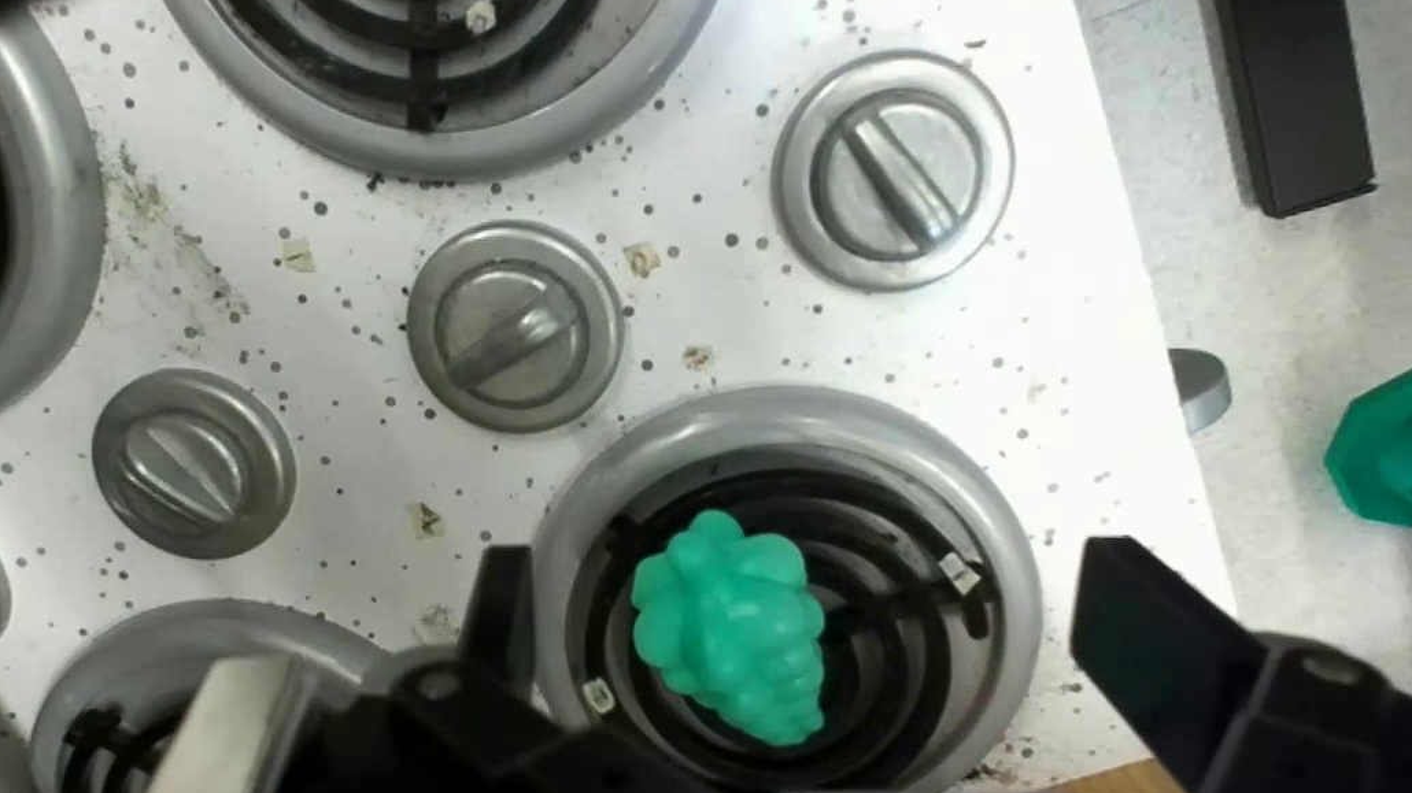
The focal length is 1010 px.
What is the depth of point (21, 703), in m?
0.295
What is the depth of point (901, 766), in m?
0.260
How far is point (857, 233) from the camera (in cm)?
22.8
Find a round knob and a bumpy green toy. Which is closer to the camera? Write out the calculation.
Round knob: pixel (192, 455), depth ~ 25.5 cm
Bumpy green toy: pixel (728, 622), depth ~ 20.6 cm
Comparison: 20.6 < 25.5
Closer to the camera: bumpy green toy
